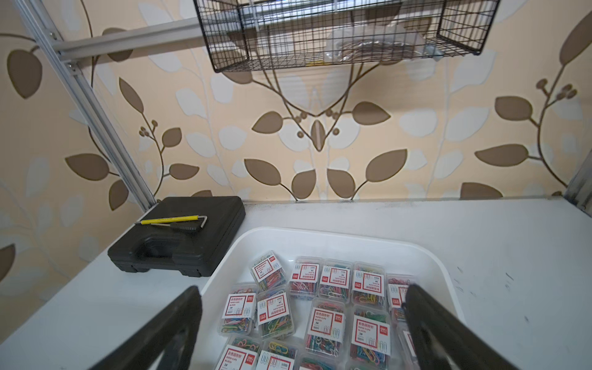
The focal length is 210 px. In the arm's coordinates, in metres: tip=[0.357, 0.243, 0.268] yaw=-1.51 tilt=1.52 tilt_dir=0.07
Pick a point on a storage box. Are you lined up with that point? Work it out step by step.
Storage box: at (352, 246)
Where the gripper would land if lowered vertically: below the picture
Offset right in the picture ≈ 0.059 m
Offset up in the picture ≈ 0.216 m
Picture right, in the arm's axes = (cos(yaw), sin(yaw)) = (cos(-1.51), sin(-1.51)) = (0.061, -0.998)
Picture up, in the arm's axes = (-sin(yaw), cos(yaw)) = (0.998, 0.061)
Move = offset right × picture right + offset up × picture up = 0.059 × (0.061, -0.998) + 0.216 × (0.998, 0.061) = (0.219, -0.046) m
Target = tip + move = (0.357, 0.243) + (0.219, -0.046) = (0.576, 0.197) m
Distance to move = √(0.219² + (-0.046)²) = 0.224 m
Lined up (within 0.02 m)? 0.224 ≥ 0.02, so no
